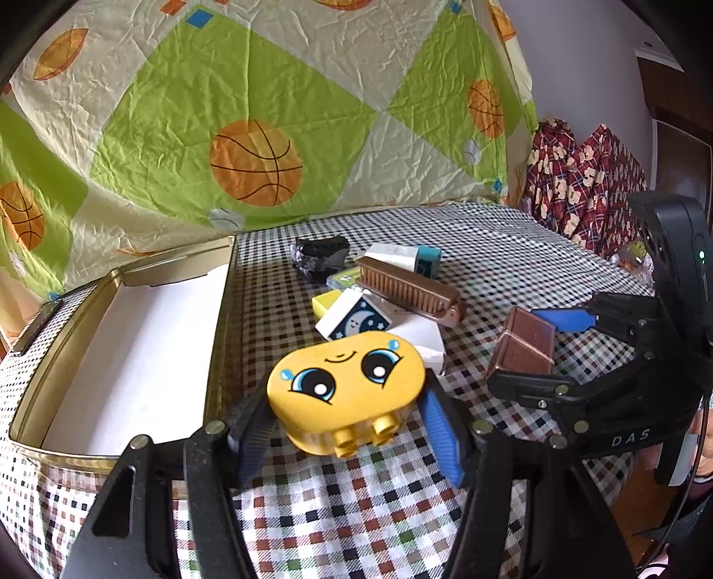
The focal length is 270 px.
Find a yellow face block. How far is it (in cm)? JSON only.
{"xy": [342, 394], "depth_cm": 9.4}
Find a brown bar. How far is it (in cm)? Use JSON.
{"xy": [434, 300], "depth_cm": 18.3}
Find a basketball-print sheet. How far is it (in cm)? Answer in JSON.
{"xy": [154, 125], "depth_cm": 27.6}
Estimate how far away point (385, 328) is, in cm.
18.5
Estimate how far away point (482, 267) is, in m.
0.323
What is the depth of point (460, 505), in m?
0.102
